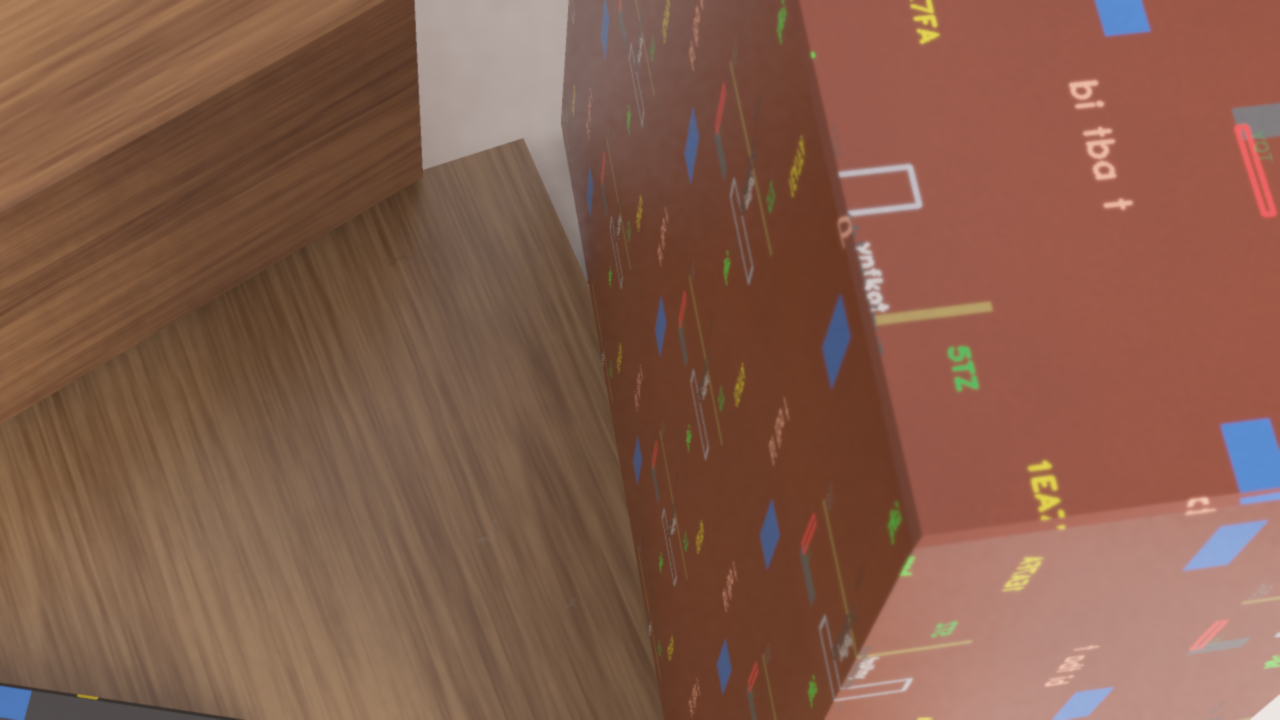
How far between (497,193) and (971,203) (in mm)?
238

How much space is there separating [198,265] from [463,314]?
0.171 ft

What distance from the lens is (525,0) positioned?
1.513 feet

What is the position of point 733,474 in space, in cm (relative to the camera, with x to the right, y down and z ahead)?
(1.2, 1.5, 28.7)

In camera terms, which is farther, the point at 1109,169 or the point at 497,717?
the point at 497,717

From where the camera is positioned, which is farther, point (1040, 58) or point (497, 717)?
point (497, 717)

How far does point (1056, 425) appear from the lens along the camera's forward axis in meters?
0.200

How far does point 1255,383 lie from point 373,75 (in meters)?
0.224

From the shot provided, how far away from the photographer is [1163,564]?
0.212 metres

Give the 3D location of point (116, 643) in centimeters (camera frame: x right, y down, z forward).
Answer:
(-9.4, 5.1, 39.6)

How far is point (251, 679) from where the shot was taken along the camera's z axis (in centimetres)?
39.4

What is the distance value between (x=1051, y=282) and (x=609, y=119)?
6.75 inches

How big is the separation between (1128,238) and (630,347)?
176 millimetres

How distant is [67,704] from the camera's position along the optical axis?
1.200 ft

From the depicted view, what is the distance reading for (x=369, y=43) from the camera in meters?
0.384

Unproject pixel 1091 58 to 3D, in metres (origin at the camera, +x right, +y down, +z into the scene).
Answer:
(0.045, -0.030, 0.217)

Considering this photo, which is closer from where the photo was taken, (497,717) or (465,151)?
(497,717)

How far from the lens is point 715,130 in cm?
26.9

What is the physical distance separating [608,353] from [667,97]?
4.50 inches

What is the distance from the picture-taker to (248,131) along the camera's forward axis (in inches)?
15.06

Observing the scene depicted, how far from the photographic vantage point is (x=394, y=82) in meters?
0.401

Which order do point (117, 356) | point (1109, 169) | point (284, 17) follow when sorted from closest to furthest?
point (1109, 169)
point (284, 17)
point (117, 356)

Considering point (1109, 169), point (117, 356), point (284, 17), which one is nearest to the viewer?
point (1109, 169)
